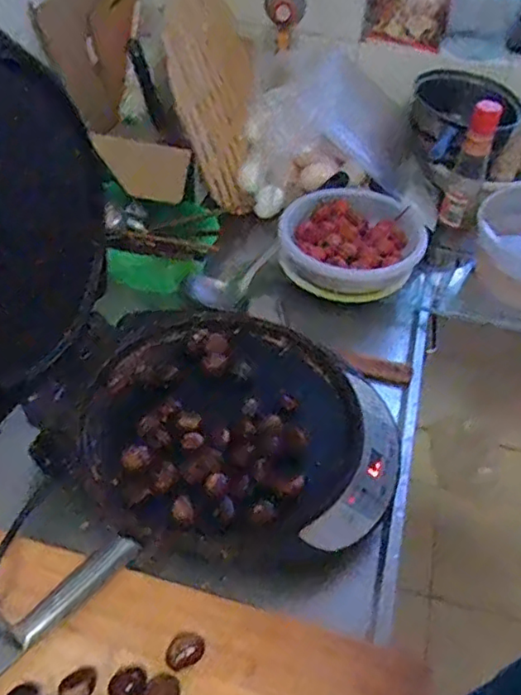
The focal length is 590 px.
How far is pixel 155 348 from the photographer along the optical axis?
683 mm

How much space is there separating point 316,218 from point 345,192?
5.7cm

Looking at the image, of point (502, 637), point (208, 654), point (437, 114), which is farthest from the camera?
point (502, 637)

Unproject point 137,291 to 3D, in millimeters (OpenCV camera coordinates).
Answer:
(-166, -75, 817)

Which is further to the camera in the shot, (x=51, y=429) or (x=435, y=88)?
(x=435, y=88)

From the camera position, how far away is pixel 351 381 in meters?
0.669

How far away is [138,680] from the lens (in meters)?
0.463

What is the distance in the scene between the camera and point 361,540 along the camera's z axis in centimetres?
55.4

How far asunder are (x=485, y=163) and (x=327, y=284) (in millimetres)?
325

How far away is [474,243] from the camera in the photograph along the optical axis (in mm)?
869

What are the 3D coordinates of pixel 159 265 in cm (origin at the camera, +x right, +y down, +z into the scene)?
(-13.6, -11.0, 81.2)

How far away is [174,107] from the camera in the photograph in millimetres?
787

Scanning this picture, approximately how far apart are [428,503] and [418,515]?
1.93 inches

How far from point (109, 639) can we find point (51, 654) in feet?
0.149

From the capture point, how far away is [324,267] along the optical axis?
2.501ft

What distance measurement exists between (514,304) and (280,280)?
352 mm

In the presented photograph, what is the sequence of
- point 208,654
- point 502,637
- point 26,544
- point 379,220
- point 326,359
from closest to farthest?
point 208,654 < point 26,544 < point 326,359 < point 379,220 < point 502,637

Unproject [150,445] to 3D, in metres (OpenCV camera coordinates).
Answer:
(-0.108, 0.098, 0.590)

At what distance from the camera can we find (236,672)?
18.77 inches

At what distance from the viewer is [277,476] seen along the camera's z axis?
1.855 ft

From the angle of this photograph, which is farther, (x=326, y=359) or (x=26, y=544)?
(x=326, y=359)

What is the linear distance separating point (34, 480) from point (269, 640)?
27.1 cm

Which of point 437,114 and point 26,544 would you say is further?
point 437,114
